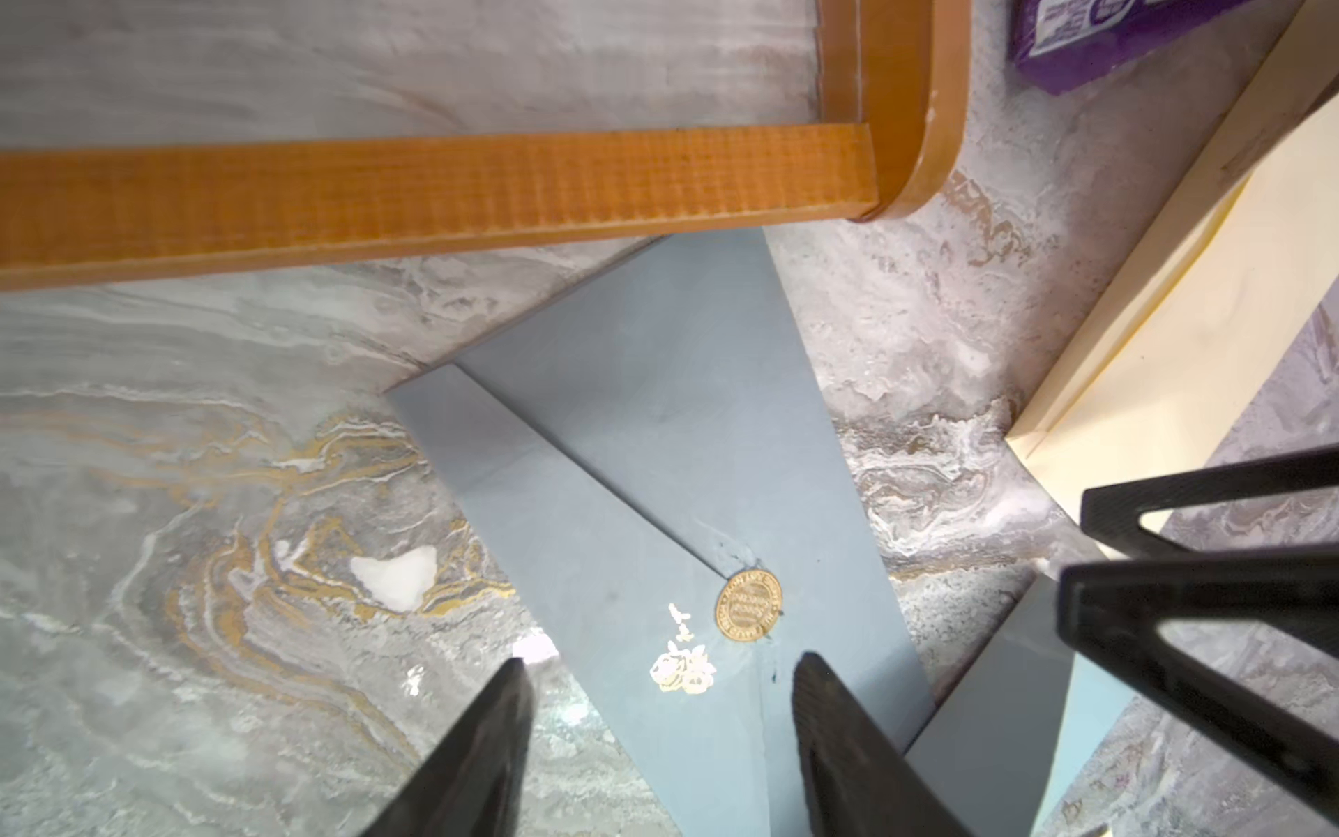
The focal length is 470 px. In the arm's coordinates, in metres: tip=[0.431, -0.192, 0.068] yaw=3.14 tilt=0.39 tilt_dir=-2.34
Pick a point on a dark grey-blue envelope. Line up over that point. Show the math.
Dark grey-blue envelope: at (653, 469)
Spot straight below the gripper: (617, 552)
Error right in the picture ≈ 0.012 m
Error up in the picture ≈ 0.024 m
Picture right, in the arm's axes = (cos(yaw), sin(yaw)) = (cos(3.14), sin(3.14)) = (-1.000, 0.002)
Picture up, in the arm's axes = (-sin(yaw), cos(yaw)) = (-0.002, -1.000)
Move = error right · picture right + error up · picture up = 0.012 · (-1.000, 0.002) + 0.024 · (-0.002, -1.000) = (-0.012, -0.024) m
Target = tip + move = (0.431, -0.192) + (-0.012, -0.024) = (0.419, -0.216) m
Length of the move = √((-0.012)² + (-0.024)²) = 0.027 m
Already lined up (within 0.02 m)? 0.027 ≥ 0.02, so no
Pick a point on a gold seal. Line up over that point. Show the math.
Gold seal: at (752, 605)
Spot straight below the gripper: (617, 552)
Error right in the picture ≈ 0.047 m
Error up in the picture ≈ -0.026 m
Picture right, in the arm's axes = (cos(yaw), sin(yaw)) = (cos(3.14), sin(3.14)) = (-1.000, 0.002)
Picture up, in the arm's axes = (-sin(yaw), cos(yaw)) = (-0.002, -1.000)
Move = error right · picture right + error up · picture up = 0.047 · (-1.000, 0.002) + (-0.026) · (-0.002, -1.000) = (-0.047, 0.026) m
Target = tip + move = (0.431, -0.192) + (-0.047, 0.026) = (0.384, -0.166) m
Length of the move = √((-0.047)² + 0.026²) = 0.054 m
Already lined up (within 0.02 m)? 0.054 ≥ 0.02, so no
